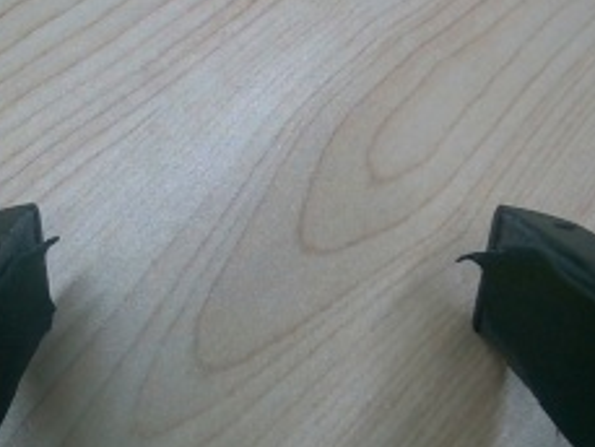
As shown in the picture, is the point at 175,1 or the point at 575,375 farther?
the point at 175,1

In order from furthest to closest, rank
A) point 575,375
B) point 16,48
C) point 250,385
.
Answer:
1. point 16,48
2. point 250,385
3. point 575,375

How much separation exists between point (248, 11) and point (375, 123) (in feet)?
0.142

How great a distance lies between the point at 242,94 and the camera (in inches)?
5.27

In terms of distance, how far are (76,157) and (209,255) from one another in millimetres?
38

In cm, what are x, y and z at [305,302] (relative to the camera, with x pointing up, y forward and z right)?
(-1.6, 11.7, 0.1)

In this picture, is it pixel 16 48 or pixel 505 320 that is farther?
pixel 16 48

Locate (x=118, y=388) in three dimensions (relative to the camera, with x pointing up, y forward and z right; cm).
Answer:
(-3.2, 10.4, -3.5)

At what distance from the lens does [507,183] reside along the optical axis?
0.430ft

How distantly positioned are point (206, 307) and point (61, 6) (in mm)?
86

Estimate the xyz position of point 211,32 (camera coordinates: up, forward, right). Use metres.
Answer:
(0.047, 0.140, -0.022)

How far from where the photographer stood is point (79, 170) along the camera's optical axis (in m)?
0.121

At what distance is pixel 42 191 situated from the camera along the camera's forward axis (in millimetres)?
118

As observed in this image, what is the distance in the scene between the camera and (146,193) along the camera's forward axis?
0.121 metres

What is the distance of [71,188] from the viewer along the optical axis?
0.119m

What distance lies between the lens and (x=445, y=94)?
13.9 centimetres

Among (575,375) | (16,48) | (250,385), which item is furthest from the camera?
(16,48)

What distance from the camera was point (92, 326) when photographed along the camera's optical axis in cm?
10.8

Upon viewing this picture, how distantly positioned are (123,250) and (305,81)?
0.059m

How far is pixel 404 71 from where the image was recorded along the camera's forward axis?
14.2 centimetres

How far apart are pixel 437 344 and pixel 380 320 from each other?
0.040 feet

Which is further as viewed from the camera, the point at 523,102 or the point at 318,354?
the point at 523,102

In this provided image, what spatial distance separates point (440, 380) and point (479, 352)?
1.0 centimetres
